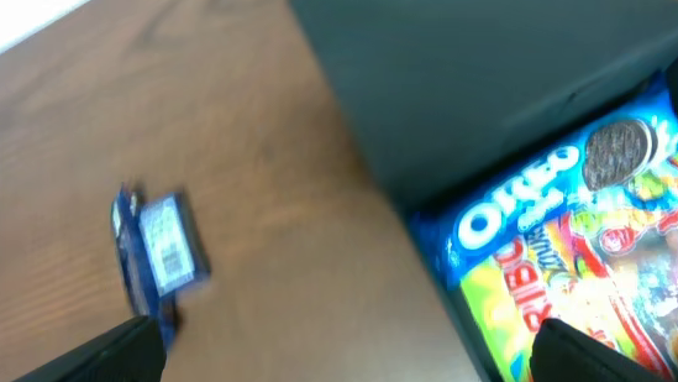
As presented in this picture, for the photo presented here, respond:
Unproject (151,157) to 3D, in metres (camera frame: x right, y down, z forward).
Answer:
(-0.180, -0.032, 0.386)

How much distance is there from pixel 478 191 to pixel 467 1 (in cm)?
15.8

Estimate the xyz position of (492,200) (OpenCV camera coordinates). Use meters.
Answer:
(0.096, 0.006, 0.250)

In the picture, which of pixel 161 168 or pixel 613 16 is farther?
pixel 161 168

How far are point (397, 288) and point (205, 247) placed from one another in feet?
0.551

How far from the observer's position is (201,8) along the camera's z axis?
16.30 inches

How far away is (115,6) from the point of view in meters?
0.448

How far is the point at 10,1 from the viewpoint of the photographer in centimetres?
45.1

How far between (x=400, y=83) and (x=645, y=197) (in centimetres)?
17.5

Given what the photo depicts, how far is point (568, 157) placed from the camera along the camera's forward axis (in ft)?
0.785

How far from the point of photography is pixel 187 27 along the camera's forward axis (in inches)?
16.28

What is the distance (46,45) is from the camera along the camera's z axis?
1.524ft

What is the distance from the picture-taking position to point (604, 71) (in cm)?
21.9

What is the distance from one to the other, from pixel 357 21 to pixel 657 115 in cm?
23.9

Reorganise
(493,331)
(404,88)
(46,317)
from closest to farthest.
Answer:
(493,331) → (404,88) → (46,317)

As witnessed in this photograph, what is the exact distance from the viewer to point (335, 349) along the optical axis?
0.300 metres

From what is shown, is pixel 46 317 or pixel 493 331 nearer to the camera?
pixel 493 331

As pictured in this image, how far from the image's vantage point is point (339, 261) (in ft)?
1.034

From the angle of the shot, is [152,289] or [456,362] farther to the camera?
[152,289]

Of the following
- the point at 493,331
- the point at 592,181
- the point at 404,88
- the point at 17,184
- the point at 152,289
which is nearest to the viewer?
the point at 592,181

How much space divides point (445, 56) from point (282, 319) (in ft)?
0.764

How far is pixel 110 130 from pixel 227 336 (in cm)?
24.3

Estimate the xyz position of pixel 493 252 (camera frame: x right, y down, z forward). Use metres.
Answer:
(0.101, 0.041, 0.260)
